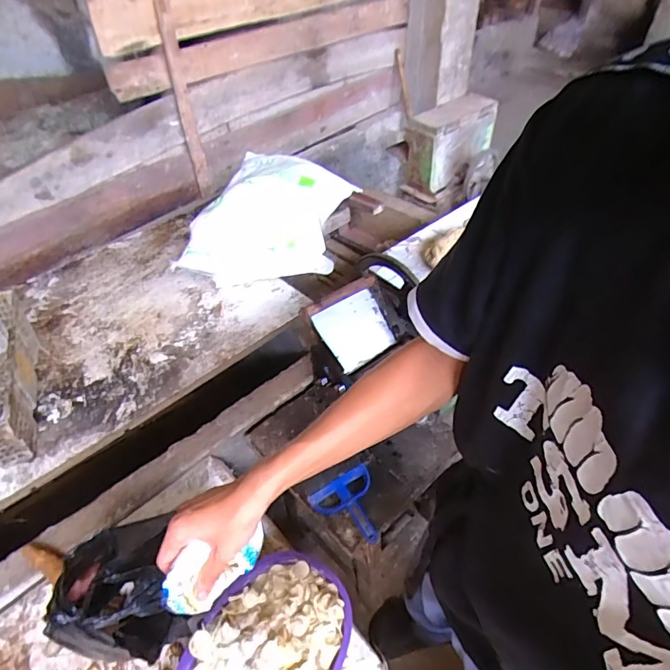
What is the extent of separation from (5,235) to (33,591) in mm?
1083

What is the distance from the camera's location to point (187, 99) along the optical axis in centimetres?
157.8

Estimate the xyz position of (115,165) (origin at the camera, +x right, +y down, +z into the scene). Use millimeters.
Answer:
(-760, -587, 1556)

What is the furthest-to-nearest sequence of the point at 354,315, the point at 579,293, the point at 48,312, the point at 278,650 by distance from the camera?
the point at 48,312 > the point at 354,315 > the point at 278,650 > the point at 579,293

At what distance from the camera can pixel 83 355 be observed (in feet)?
4.078

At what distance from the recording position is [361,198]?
63.50 inches

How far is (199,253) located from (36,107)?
1200mm

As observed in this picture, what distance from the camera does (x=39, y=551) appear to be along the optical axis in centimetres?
86.2

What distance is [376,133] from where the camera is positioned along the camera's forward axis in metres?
2.274

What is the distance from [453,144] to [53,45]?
1.912m

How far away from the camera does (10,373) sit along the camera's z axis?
1.010 m

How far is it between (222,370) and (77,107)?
1508 mm

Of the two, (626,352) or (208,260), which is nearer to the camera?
(626,352)

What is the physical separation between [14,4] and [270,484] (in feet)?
7.923

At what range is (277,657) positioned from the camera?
2.237ft

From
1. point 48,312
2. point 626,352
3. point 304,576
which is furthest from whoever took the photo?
point 48,312

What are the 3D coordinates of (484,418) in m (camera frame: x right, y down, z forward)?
(0.129, 0.072, 0.388)

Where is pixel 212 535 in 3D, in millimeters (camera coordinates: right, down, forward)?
(-123, 201, 451)

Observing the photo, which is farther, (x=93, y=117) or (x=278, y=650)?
(x=93, y=117)

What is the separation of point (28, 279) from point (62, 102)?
35.95 inches

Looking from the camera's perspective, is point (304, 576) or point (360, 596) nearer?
point (304, 576)

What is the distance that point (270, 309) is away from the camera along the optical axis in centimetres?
131.8

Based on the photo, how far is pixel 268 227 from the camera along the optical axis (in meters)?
1.413
